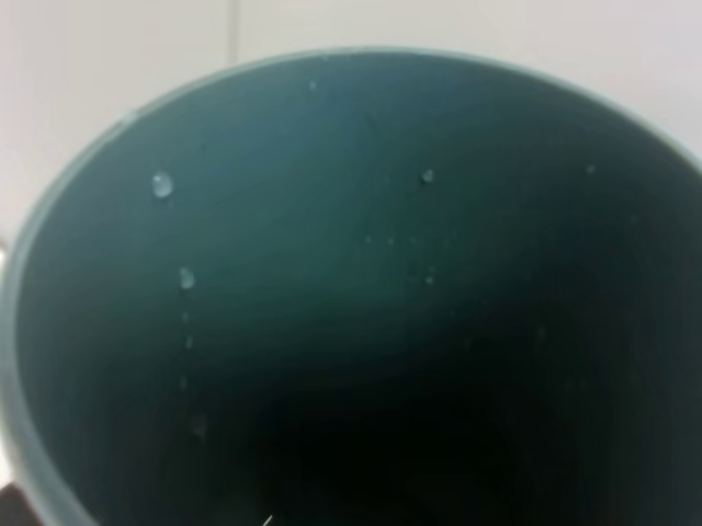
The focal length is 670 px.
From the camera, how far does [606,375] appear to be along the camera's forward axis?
0.376 ft

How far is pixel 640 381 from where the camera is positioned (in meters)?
0.107
